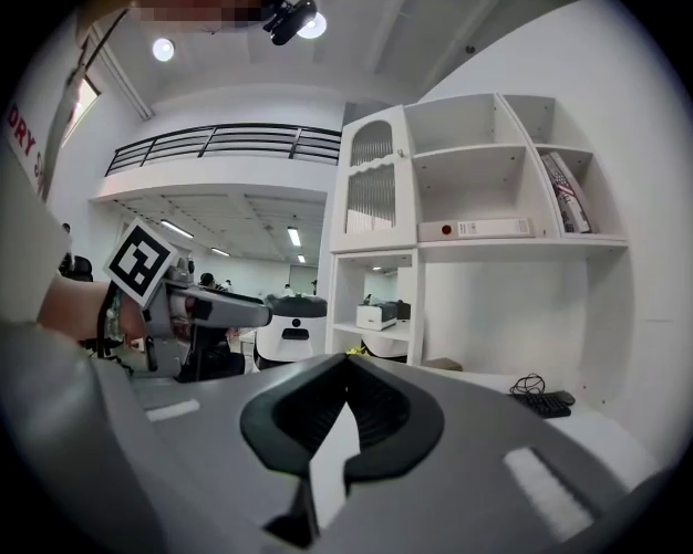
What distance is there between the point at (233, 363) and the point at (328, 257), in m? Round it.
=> The point at (233, 363) and the point at (328, 257) sit about 1.43 metres from each other.
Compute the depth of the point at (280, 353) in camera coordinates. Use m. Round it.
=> From the viewpoint of this photo, the point at (280, 353) is 0.96 metres away.
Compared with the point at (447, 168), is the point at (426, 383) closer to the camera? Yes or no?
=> yes
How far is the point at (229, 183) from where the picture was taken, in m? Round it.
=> The camera is separated from the point at (229, 183) by 1.79 metres.
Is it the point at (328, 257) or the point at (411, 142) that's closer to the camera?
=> From the camera's viewpoint, the closer of the point at (328, 257) and the point at (411, 142) is the point at (411, 142).
